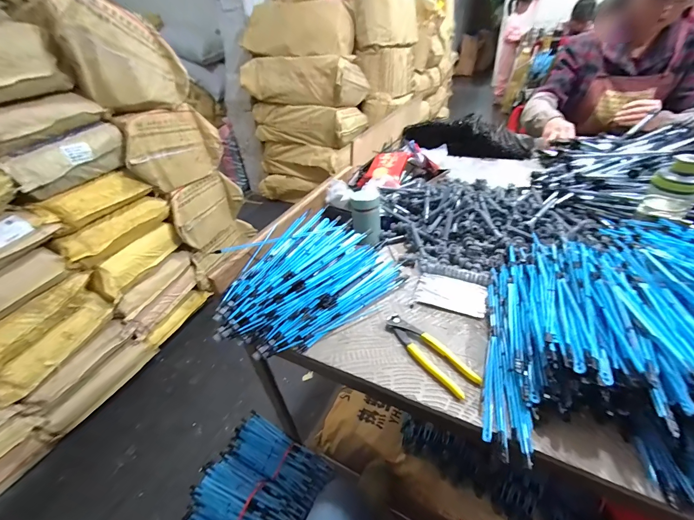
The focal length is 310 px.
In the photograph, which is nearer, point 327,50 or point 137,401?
point 137,401

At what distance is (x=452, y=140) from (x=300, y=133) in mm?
1342

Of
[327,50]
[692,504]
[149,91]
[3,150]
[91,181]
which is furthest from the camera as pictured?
[327,50]

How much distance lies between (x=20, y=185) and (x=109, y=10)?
2.143 ft

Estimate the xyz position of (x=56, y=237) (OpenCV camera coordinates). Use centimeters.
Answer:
(-98.8, -7.5, 105.7)

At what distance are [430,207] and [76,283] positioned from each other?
4.129 ft

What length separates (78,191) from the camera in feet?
3.530

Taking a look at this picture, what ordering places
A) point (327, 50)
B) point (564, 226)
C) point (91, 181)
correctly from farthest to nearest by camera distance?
1. point (327, 50)
2. point (91, 181)
3. point (564, 226)

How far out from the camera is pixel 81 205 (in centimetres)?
108.4

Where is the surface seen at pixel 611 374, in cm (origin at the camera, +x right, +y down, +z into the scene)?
(30.2, 13.1, 35.5)

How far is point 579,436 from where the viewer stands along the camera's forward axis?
0.379m

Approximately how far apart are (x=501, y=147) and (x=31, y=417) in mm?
1804

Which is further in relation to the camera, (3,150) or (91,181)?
(91,181)

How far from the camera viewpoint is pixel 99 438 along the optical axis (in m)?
1.111

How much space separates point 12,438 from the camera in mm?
1009

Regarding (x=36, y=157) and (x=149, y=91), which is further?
(x=149, y=91)

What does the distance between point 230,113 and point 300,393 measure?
199.8 cm

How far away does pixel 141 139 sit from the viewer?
3.947ft

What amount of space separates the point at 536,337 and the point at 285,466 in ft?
2.299

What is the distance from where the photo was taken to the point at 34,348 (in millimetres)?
1041

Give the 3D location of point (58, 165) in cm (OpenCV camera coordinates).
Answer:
(-91.8, -30.2, 98.9)

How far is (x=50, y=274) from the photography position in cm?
104.8

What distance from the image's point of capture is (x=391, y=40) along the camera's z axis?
6.425 feet
